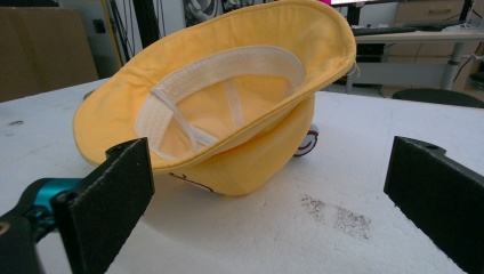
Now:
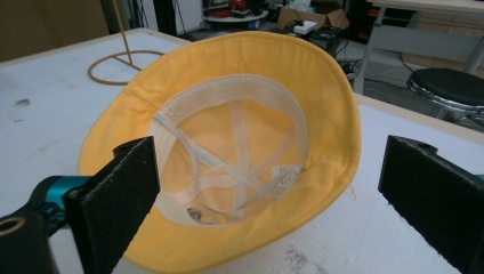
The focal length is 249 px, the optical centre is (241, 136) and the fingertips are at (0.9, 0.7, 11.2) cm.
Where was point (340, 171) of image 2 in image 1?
[340, 60]
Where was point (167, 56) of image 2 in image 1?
[161, 41]
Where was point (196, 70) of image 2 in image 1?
[190, 51]
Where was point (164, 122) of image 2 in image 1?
[161, 97]
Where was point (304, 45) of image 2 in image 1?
[287, 2]
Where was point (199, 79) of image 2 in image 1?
[193, 58]
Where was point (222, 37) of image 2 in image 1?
[211, 20]
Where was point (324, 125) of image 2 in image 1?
[316, 44]
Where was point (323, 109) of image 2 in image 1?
[313, 36]
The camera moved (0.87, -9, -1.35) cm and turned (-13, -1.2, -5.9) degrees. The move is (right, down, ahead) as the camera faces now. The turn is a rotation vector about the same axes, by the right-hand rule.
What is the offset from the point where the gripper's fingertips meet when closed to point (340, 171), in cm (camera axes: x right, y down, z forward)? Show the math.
Match in image 1: (340, 60)
Lens distortion: small
Corrected for the turn = (340, 60) rotated by (13, 1.2, 5.9) degrees = (368, 4)
Disparity in y = 4 - 171 = -167 px
Pixels from centre = 4 - 136 = -132 px
Depth = (focal length × move down - pixels from centre × move ahead) / disparity = (249 × (-9) - (-132) × (-1.35)) / (-167) = (-2241 - 178.2) / (-167) = -2419.2 / (-167) = 14.5 cm
Right of the camera = (x - centre x) × depth / focal length = (340 - 241) × 14.5 / 249 = 5.8 cm
Down from the camera = (y - centre y) × depth / focal length = (171 - 136) × 14.5 / 249 = 2.0 cm
Offset = (right, down, depth) - fingertips = (5.8, 2.0, 14.5) - (0.9, 0.7, 11.2) = (4.9, 1.3, 3.3) cm
If I closed now, would that point be between the fingertips? no
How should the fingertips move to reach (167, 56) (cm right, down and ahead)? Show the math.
Match in image 1: (161, 41)
Lens distortion: small
Corrected for the turn = (161, 41) rotated by (13, 1.2, 5.9) degrees = (171, -39)
Disparity in y = -39 - 56 = -95 px
Pixels from centre = -39 - 136 = -175 px
Depth = (focal length × move down - pixels from centre × move ahead) / disparity = (249 × (-9) - (-175) × (-1.35)) / (-95) = (-2241 - 236.25) / (-95) = -2477.25 / (-95) = 26.1 cm
Right of the camera = (x - centre x) × depth / focal length = (167 - 241) × 26.1 / 249 = -7.8 cm
Down from the camera = (y - centre y) × depth / focal length = (56 - 136) × 26.1 / 249 = -8.4 cm
Offset = (right, down, depth) - fingertips = (-7.8, -8.4, 26.1) - (0.9, 0.7, 11.2) = (-8.7, -9.1, 14.9) cm
If I closed now, would that point be between the fingertips? no
